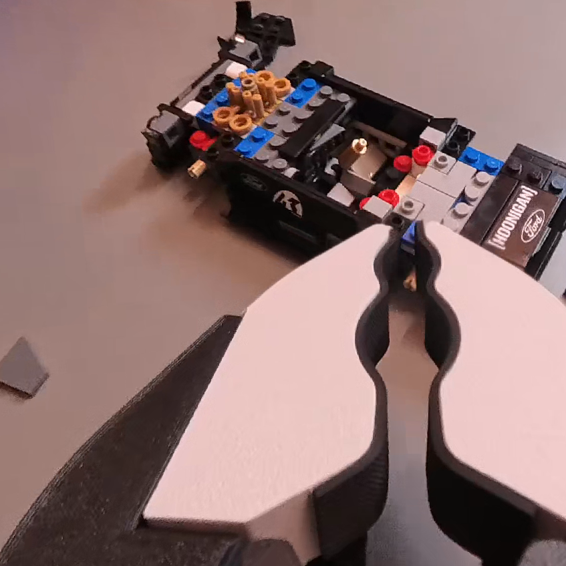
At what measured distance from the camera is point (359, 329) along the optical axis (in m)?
0.092

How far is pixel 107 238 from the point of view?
225mm

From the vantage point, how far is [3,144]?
260 millimetres

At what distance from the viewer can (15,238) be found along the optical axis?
9.11 inches

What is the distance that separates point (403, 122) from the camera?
200 mm

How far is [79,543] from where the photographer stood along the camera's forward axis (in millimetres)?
69

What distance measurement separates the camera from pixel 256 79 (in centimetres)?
20.8
